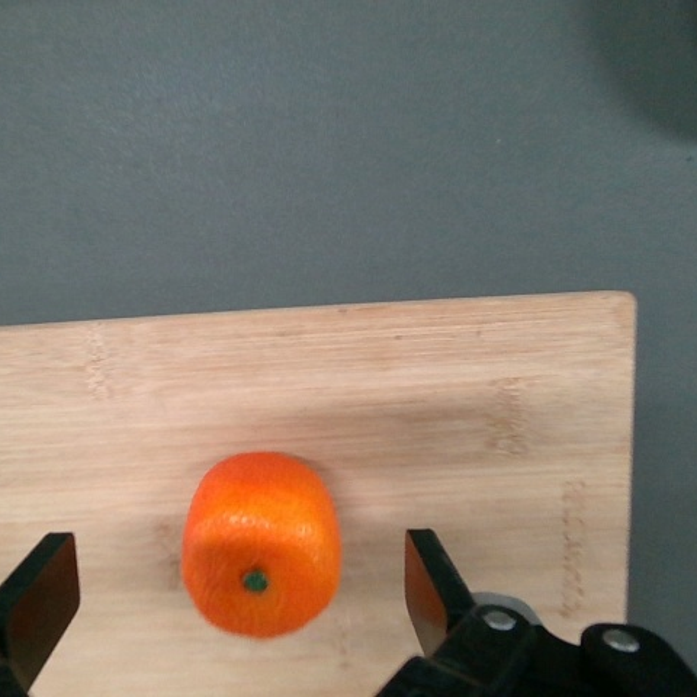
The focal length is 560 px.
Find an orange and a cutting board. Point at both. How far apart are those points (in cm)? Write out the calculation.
Orange: at (263, 545), depth ≈ 20.7 cm
Cutting board: at (472, 420), depth ≈ 25.3 cm
Difference in the image plane ≈ 10.1 cm
Depth difference = 25.3 − 20.7 = 4.6 cm
Distance = √(difference in the image plane² + depth difference²) = √(10.1² + 4.6²) = 11.1 cm
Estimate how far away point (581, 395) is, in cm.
25.0
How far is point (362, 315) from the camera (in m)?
0.249
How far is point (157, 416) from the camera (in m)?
0.256
